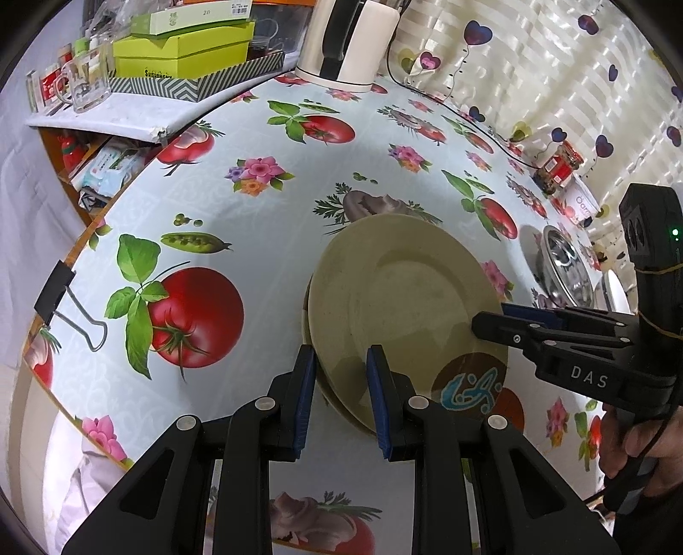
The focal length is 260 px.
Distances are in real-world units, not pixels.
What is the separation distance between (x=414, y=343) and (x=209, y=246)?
6.02 inches

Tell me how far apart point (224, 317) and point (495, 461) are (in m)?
0.154

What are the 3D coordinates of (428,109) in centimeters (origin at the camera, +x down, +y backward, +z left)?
(-35.5, -41.9, -17.8)

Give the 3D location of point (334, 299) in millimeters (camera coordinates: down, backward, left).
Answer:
(7, -137, 2)

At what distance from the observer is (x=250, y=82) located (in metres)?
0.315

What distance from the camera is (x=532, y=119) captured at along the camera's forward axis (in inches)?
16.06

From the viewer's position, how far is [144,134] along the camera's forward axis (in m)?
0.211

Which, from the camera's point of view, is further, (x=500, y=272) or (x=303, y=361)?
(x=500, y=272)

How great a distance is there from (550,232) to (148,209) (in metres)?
0.439

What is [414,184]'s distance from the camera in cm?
26.1

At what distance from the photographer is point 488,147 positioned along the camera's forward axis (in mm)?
426

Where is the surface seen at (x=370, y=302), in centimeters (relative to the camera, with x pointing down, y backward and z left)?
(0.9, -15.1, -1.8)

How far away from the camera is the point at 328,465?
12.6 cm

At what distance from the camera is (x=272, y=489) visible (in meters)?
0.112

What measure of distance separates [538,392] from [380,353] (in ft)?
0.688

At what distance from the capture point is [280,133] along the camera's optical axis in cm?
24.5

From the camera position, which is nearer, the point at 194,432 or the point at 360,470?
the point at 194,432

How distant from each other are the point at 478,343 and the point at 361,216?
0.138 m

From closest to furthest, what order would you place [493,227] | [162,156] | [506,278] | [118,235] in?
1. [118,235]
2. [162,156]
3. [506,278]
4. [493,227]

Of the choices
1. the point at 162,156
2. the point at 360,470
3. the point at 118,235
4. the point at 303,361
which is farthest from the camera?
the point at 162,156

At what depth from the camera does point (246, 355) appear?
0.474 ft

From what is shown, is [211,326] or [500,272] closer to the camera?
[211,326]

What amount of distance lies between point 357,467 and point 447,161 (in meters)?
0.366
